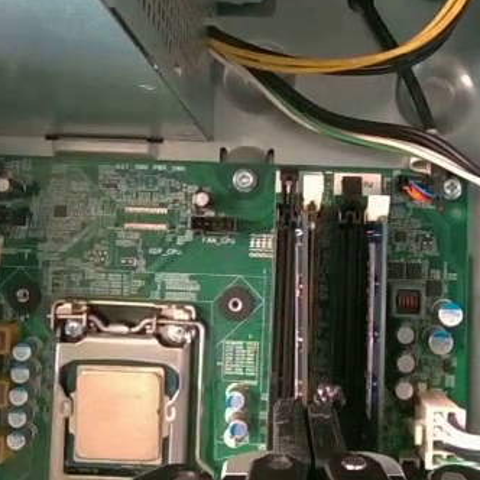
Prompt: Jaw opening for the square metal processor socket at pixel <120, 401>? Answer in centimeters.
Response: 3.0 cm

